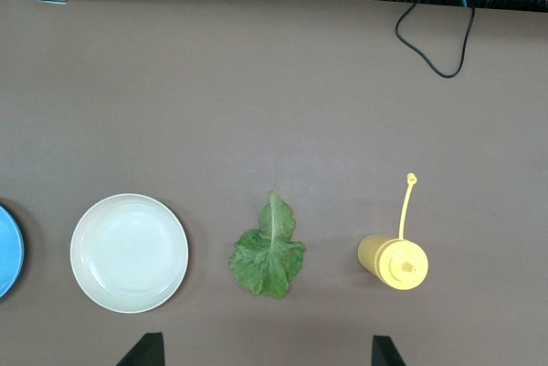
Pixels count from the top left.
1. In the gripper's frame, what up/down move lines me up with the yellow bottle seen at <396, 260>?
2.5 centimeters down
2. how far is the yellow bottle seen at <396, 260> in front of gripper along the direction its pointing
26.4 centimeters
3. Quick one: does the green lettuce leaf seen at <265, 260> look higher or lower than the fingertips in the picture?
higher
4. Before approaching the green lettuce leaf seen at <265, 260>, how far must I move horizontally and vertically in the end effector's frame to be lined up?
3.3 centimeters left, 6.2 centimeters down
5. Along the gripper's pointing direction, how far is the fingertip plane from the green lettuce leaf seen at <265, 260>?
41.5 centimeters
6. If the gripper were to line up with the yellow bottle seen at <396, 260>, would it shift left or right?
right
